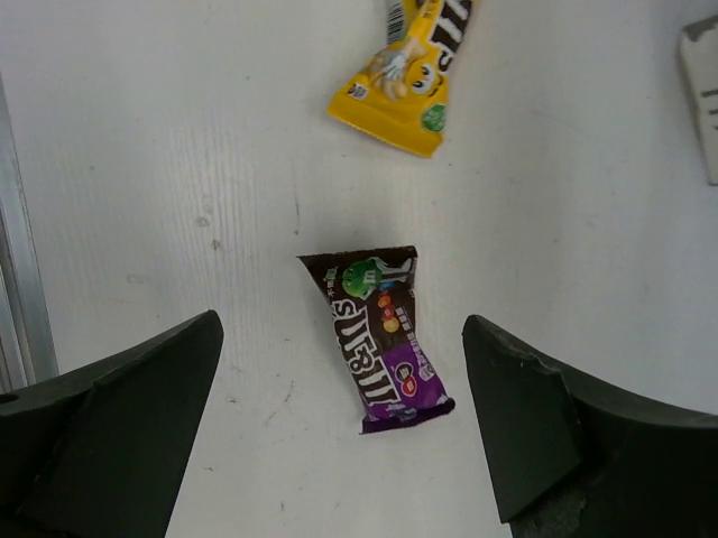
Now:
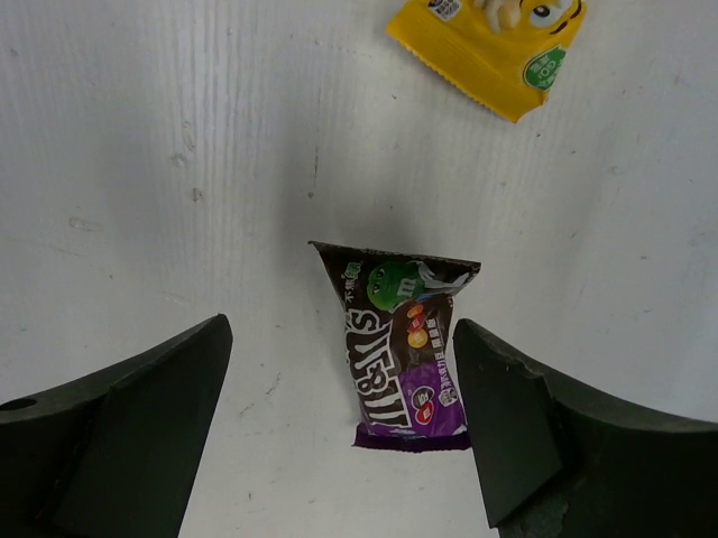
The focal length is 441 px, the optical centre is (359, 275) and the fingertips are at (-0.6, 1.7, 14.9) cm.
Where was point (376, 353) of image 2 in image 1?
[360, 338]
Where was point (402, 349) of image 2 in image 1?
[380, 333]
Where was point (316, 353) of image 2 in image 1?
[320, 358]
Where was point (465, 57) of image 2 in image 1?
[382, 121]
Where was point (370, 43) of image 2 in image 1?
[320, 124]
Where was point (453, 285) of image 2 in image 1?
[403, 270]
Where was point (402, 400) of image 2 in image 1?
[388, 376]
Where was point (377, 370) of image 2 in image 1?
[363, 352]
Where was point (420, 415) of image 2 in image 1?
[405, 387]
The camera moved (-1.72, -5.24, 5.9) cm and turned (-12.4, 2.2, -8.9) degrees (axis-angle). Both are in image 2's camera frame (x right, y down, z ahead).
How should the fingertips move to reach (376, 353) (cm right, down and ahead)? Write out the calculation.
Same point in image 1: (360, 338)
Lens distortion: small
Corrected for the turn = (360, 338) rotated by (12.4, -2.2, 8.9) degrees = (341, 241)
Shift in y = 241 - 353 = -112 px
Pixels from centre = 241 - 275 = -34 px
Depth = (focal length × move down - pixels from centre × move ahead) / shift = (441 × (-5.24) - (-34) × 5.9) / (-112) = (-2310.84 - (-200.6)) / (-112) = -2110.24 / (-112) = 18.8 cm
Right of the camera = (x - centre x) × depth / focal length = (376 - 359) × 18.8 / 441 = 0.7 cm
Down from the camera = (y - centre y) × depth / focal length = (353 - 275) × 18.8 / 441 = 3.3 cm
Offset = (right, down, depth) - fingertips = (0.7, 3.3, 18.8) - (-0.6, 1.7, 14.9) = (1.3, 1.6, 3.9) cm
Is that point where the fingertips would close? no
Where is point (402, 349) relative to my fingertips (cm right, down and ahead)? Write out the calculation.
Same point in image 1: (380, 333)
Lens distortion: small
Corrected for the turn = (380, 333) rotated by (12.4, -2.2, 8.9) degrees = (361, 239)
Shift in y = 239 - 349 = -110 px
Pixels from centre = 239 - 275 = -36 px
Depth = (focal length × move down - pixels from centre × move ahead) / shift = (441 × (-5.24) - (-36) × 5.9) / (-110) = (-2310.84 - (-212.4)) / (-110) = -2098.44 / (-110) = 19.1 cm
Right of the camera = (x - centre x) × depth / focal length = (402 - 359) × 19.1 / 441 = 1.9 cm
Down from the camera = (y - centre y) × depth / focal length = (349 - 275) × 19.1 / 441 = 3.2 cm
Offset = (right, down, depth) - fingertips = (1.9, 3.2, 19.1) - (-0.6, 1.7, 14.9) = (2.5, 1.5, 4.2) cm
Is that point where the fingertips would close? no
